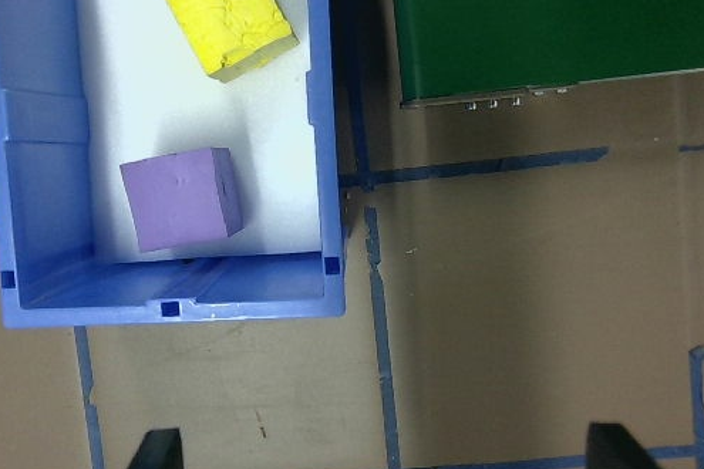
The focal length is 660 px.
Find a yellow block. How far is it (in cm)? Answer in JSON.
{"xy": [231, 19], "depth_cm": 40.5}
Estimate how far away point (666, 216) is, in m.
0.487
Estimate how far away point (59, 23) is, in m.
0.441
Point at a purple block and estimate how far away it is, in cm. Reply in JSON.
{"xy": [184, 196], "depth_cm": 41.6}
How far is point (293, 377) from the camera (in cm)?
51.6
